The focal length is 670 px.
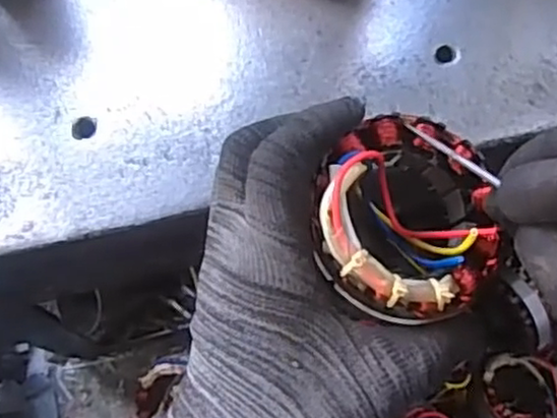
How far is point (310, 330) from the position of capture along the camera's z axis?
26.0cm

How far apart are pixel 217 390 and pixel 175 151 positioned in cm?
16.2

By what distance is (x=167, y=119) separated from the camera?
0.398 m

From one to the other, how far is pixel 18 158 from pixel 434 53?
0.848 feet

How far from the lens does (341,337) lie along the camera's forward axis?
26.3cm

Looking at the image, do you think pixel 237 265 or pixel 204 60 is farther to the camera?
pixel 204 60

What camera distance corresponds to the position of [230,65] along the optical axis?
408 millimetres

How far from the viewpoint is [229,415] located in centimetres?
26.7

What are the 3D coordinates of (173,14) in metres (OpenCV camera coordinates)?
(-0.067, -0.125, 0.419)

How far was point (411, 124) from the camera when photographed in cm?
29.4

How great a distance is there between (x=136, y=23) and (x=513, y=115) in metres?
0.241

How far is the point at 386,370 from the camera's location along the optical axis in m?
0.261

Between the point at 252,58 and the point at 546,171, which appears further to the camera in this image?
the point at 252,58

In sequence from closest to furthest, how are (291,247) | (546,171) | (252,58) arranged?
(546,171)
(291,247)
(252,58)

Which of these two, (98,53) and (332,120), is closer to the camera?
(332,120)

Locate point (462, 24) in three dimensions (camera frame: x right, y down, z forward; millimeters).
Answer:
(120, -119, 423)

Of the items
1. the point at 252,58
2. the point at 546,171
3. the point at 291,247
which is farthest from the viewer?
the point at 252,58

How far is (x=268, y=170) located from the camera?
26.1cm

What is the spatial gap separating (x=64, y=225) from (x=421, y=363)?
0.210 m

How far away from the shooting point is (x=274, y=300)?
0.848 feet

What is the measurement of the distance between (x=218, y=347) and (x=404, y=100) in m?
0.204

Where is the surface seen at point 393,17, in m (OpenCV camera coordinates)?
(0.075, -0.124, 0.424)

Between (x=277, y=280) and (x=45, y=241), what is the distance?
173mm
